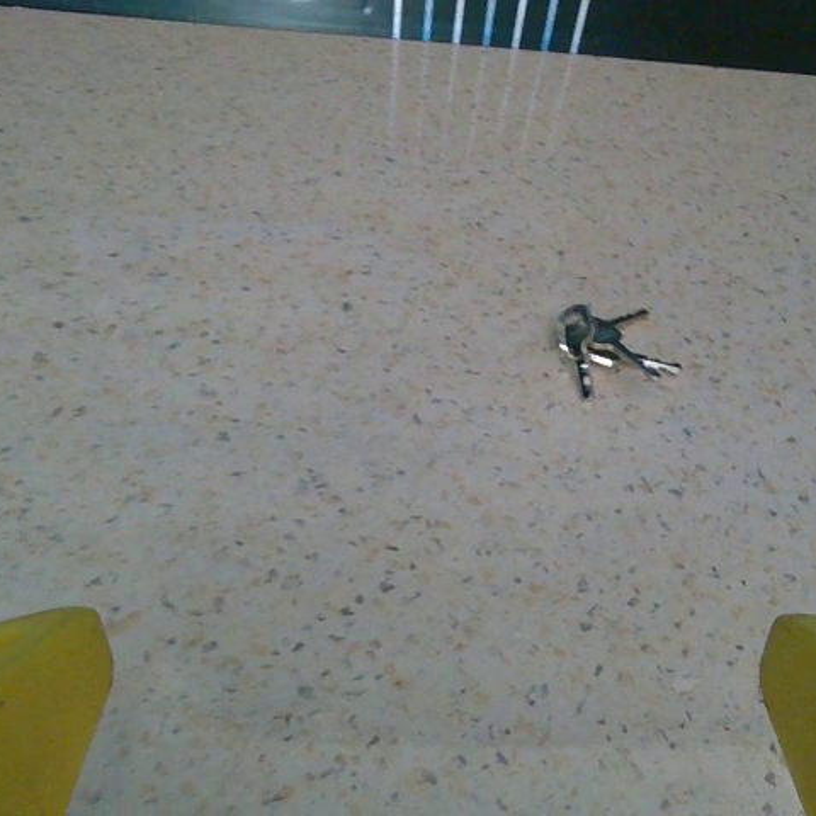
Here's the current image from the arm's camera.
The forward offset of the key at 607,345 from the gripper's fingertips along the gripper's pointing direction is 14.9 centimeters.
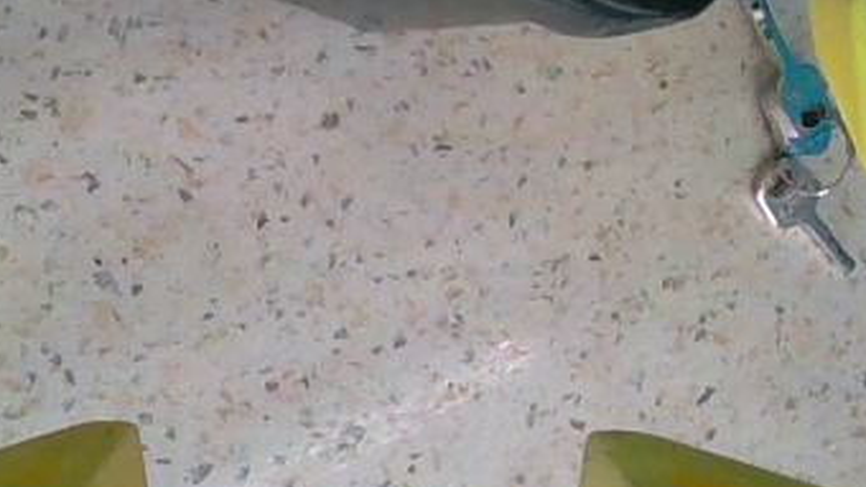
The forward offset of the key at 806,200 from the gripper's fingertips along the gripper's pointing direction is 13.2 centimeters.
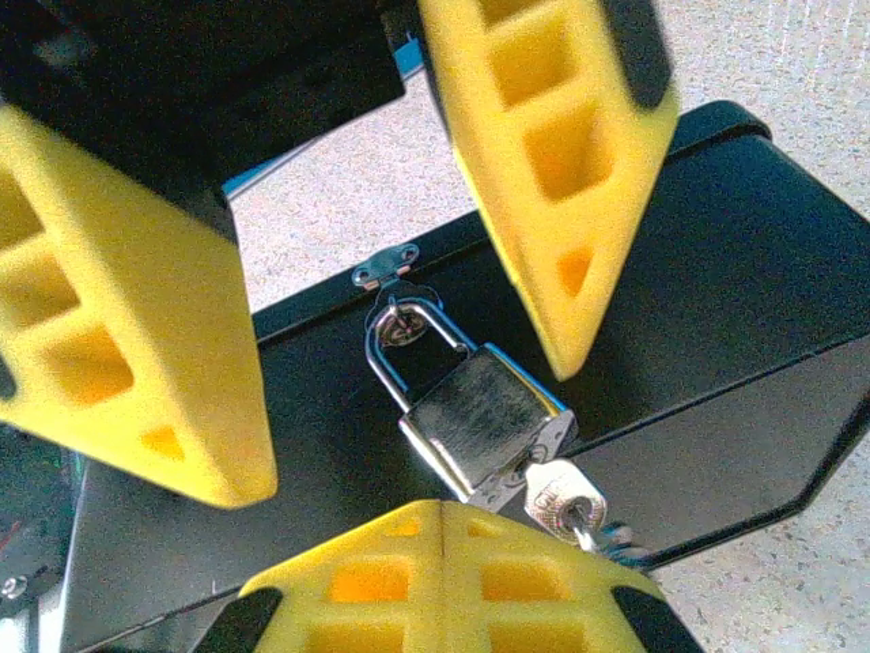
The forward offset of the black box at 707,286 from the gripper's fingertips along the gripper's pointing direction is 5.3 centimeters.
